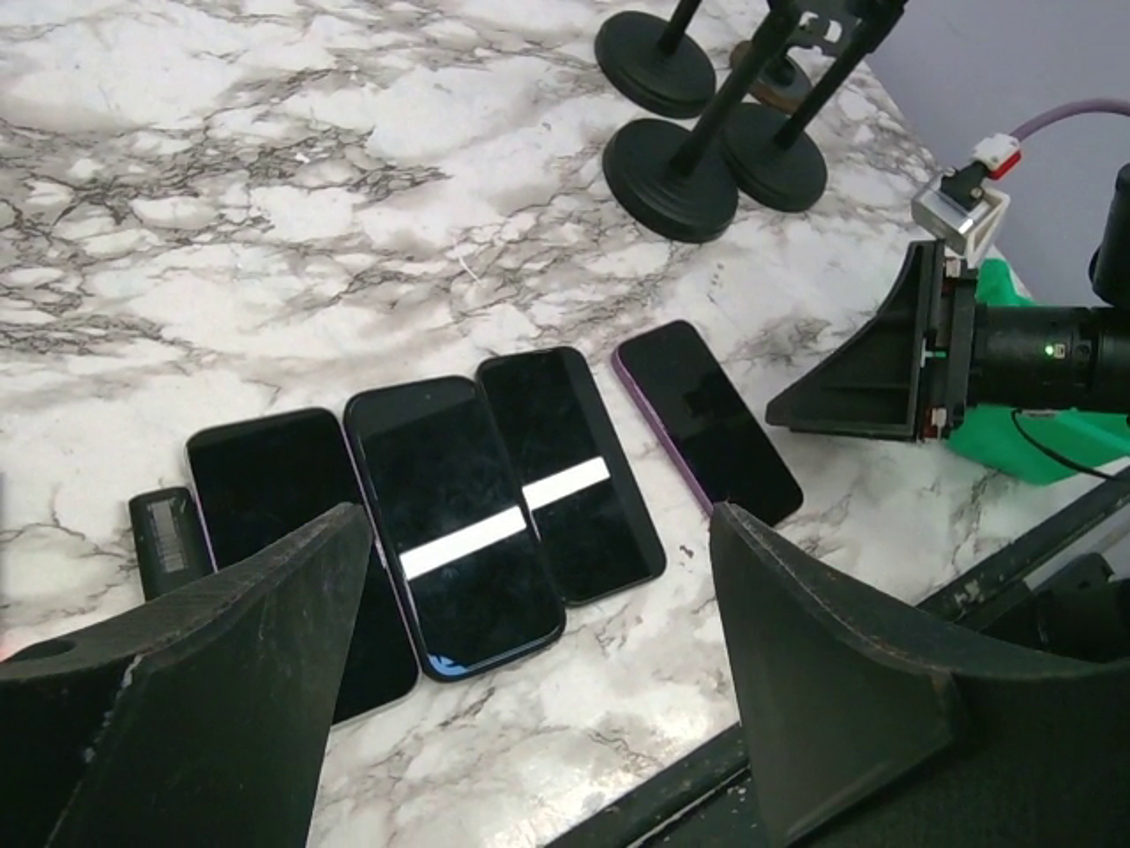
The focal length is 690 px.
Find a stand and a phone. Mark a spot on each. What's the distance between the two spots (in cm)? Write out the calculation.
Stand: at (657, 66), depth ~ 57.4 cm
Phone: at (602, 546), depth ~ 37.5 cm
Offset in the image plane ~ 37.1 cm
Depth offset = 57.4 - 37.5 = 19.9 cm
Distance = sqrt(offset in the image plane**2 + depth offset**2) = sqrt(37.1**2 + 19.9**2) = 42.1 cm
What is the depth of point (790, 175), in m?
0.581
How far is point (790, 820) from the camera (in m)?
0.096
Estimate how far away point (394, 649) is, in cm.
31.2
